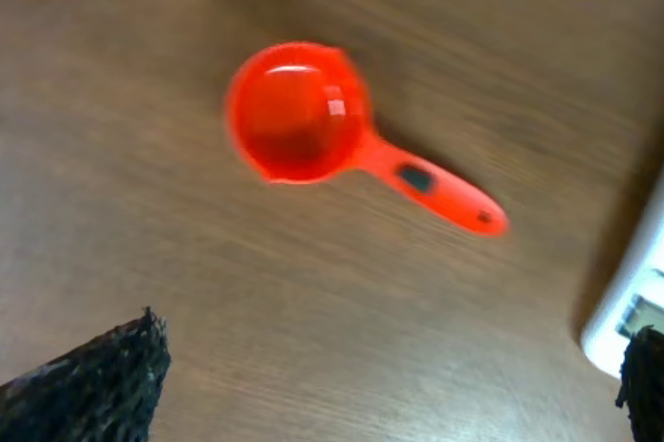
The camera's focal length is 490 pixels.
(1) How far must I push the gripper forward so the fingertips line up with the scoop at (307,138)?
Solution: 0.144 meters
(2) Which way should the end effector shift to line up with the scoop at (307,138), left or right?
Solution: left
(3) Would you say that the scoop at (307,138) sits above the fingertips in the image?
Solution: yes
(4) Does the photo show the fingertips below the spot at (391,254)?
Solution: yes
